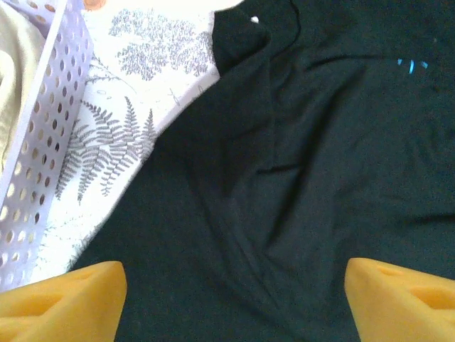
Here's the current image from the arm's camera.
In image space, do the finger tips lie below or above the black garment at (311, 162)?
below
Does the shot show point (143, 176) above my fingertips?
yes
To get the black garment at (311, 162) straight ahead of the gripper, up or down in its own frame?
down
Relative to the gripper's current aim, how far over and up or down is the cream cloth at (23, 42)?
left by 16.3 centimetres, then up by 6.9 centimetres
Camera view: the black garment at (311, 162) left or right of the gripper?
right
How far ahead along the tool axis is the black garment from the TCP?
roughly 19.3 centimetres
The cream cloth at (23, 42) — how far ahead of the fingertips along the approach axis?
roughly 16.5 centimetres
